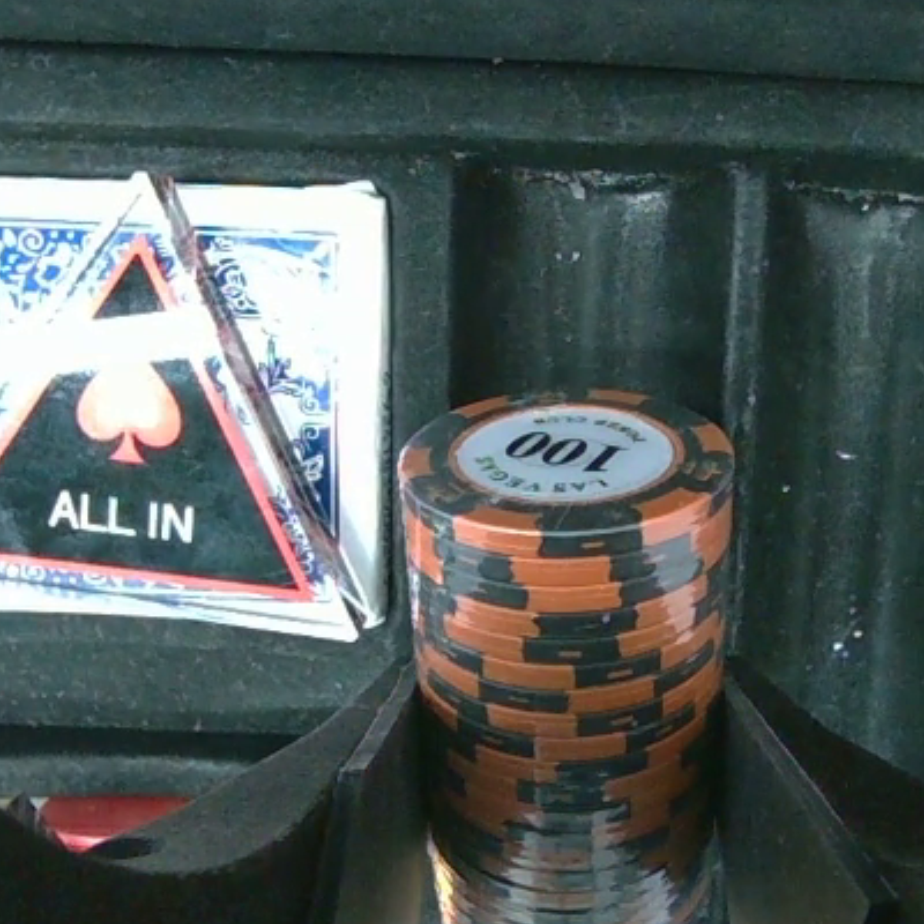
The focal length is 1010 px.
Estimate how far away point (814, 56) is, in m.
0.118
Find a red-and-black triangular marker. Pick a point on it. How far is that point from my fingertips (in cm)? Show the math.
Where the fingertips would meet: at (574, 669), depth: about 14.6 cm
Red-and-black triangular marker: at (121, 488), depth: about 14.3 cm
Forward = object depth - fingertip depth = 14.3 - 14.6 = -0.3 cm
Right of the fingertips: about -6.5 cm
Down from the fingertips: about -2.6 cm
Distance = sqrt(forward^2 + right^2 + down^2) = sqrt((-0.3)^2 + (-6.5)^2 + (-2.6)^2) = 7.0 cm
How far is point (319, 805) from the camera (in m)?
0.082
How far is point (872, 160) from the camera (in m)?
0.135
